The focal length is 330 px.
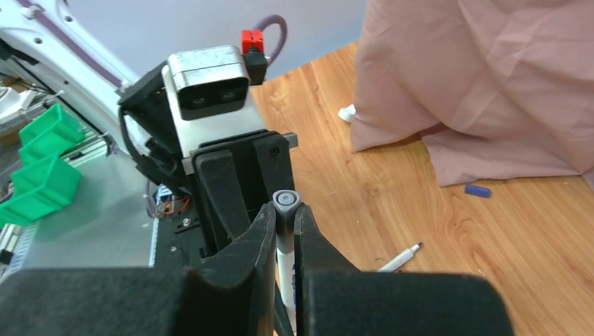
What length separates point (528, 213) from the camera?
0.400 metres

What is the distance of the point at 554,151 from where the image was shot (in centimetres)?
39.4

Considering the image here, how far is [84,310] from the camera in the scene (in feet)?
0.102

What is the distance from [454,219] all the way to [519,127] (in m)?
0.141

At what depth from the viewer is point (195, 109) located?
0.199m

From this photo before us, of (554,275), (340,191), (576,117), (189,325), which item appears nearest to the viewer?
(189,325)

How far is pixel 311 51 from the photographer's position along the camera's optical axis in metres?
0.815

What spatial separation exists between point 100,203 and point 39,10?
528mm

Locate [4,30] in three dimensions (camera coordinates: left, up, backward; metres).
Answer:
(0.259, 0.122, -0.293)

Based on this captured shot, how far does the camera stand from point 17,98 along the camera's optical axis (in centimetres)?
120.7

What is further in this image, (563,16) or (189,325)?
(563,16)

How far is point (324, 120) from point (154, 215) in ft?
1.242

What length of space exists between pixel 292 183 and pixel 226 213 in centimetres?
4.7

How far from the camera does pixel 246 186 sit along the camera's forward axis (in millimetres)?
221

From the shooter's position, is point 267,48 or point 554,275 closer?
point 554,275

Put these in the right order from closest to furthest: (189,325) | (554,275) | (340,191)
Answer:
(189,325) → (554,275) → (340,191)

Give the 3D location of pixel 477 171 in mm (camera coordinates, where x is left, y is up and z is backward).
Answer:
(-247, -5, -440)

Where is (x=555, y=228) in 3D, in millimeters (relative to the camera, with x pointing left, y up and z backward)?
(-307, -72, -378)

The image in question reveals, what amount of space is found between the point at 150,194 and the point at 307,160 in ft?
1.133

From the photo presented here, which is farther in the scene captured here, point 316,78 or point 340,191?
point 316,78

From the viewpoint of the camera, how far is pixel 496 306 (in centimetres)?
3.1

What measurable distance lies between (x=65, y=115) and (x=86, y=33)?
2.472ft

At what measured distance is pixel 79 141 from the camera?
3.118ft
